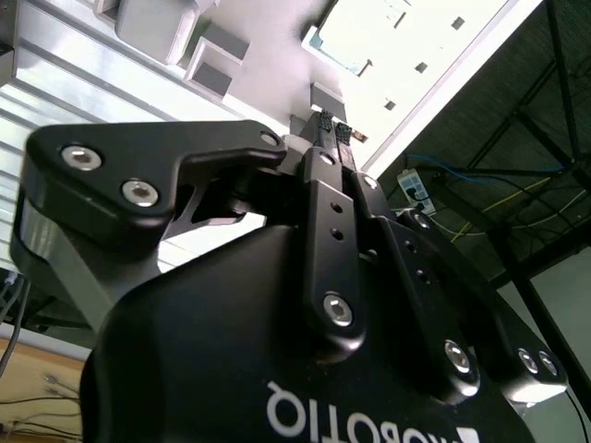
the spot at 38,184 camera depth ... 7 cm.
the spot at 499,53 z distance from camera ... 107 cm.
camera range to the spot at 35,326 ... 182 cm.
